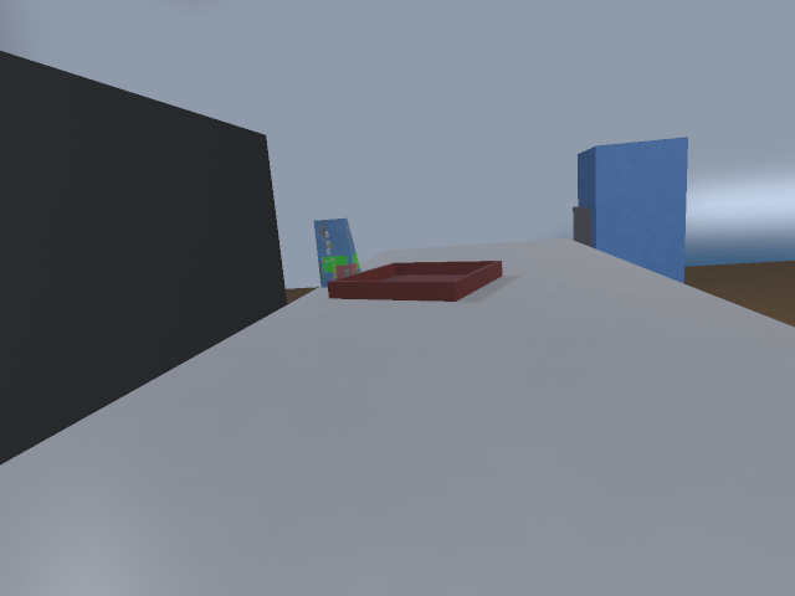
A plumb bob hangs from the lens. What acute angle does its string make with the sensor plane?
Roughly 11°.
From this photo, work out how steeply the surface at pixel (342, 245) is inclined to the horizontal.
Roughly 90°.
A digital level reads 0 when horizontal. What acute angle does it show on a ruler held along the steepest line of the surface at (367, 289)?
Roughly 90°.
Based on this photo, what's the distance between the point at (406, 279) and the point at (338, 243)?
Roughly 13cm.
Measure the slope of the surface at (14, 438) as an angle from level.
Roughly 90°.
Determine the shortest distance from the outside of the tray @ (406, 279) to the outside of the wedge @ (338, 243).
Roughly 2cm.
